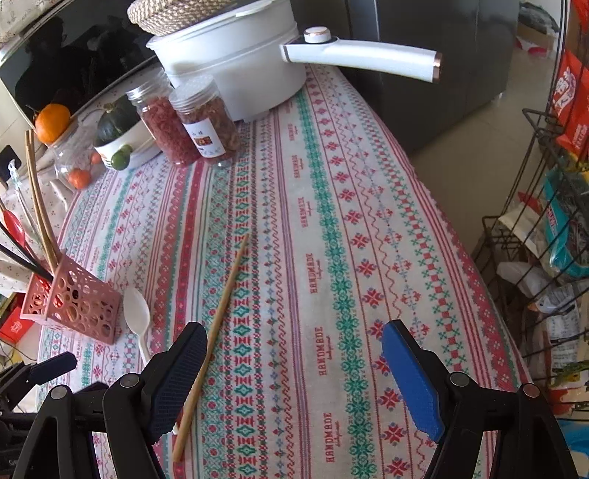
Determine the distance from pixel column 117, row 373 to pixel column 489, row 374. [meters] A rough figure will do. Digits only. 0.36
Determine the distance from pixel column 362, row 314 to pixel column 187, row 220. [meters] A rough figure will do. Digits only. 0.23
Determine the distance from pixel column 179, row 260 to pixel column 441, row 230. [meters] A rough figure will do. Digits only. 0.28
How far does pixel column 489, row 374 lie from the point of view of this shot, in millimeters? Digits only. 158
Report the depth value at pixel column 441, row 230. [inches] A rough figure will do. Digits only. 9
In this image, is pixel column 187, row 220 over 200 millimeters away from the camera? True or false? true
